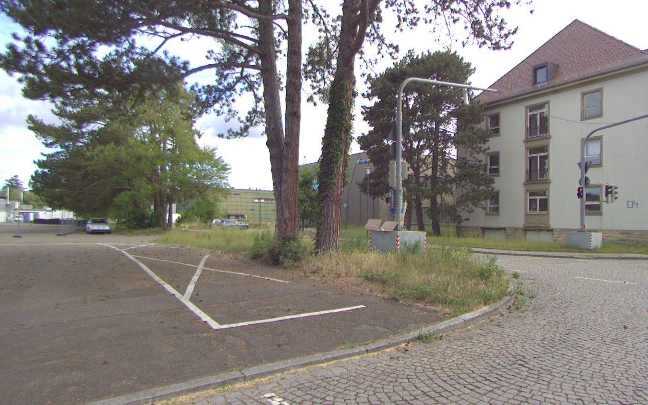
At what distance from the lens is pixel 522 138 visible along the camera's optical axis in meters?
35.3

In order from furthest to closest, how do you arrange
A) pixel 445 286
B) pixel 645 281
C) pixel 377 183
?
pixel 377 183 → pixel 645 281 → pixel 445 286

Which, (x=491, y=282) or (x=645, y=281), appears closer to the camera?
(x=491, y=282)

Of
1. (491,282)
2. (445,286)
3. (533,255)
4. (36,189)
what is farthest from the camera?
(36,189)

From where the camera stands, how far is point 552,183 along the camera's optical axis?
33.1 metres

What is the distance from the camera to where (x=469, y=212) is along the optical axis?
130 feet

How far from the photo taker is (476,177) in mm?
35504

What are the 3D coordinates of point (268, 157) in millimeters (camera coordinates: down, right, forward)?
(-1318, -1719, 12758)

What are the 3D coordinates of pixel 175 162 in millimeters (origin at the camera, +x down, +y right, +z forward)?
(-3962, -15296, 42792)

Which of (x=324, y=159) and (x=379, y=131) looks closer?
(x=324, y=159)

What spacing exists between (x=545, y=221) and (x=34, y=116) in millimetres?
47725

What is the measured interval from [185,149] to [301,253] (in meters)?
31.1

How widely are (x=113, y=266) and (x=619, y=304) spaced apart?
11.0 metres

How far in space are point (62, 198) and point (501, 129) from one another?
41.8 metres

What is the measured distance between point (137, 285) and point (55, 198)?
38062 mm

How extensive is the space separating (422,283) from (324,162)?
237 inches

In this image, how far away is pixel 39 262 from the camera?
10.4 metres

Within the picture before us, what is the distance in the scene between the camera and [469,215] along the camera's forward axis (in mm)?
39747

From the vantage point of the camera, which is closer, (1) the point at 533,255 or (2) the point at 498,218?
(1) the point at 533,255

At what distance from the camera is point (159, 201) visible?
4934cm

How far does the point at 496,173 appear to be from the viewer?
37.4m

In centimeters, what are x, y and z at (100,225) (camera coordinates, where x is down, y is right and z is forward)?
(198, -1994, 3688)

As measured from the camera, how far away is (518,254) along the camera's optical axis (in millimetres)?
17667
